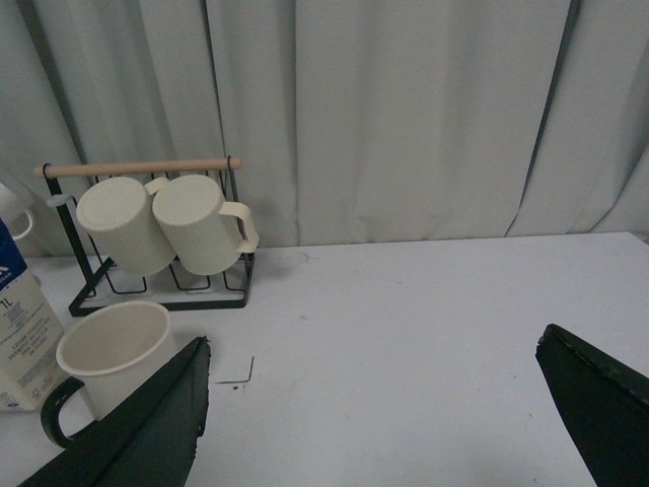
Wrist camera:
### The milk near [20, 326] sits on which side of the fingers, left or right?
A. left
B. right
A.

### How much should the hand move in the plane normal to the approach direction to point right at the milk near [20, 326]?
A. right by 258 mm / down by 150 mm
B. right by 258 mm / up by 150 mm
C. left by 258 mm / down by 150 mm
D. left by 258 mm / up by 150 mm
C.

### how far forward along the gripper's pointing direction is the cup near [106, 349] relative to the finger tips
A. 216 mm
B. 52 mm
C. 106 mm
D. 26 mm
A.

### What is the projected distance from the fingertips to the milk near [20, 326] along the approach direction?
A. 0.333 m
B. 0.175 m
B.

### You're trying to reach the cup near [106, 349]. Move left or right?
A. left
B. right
A.

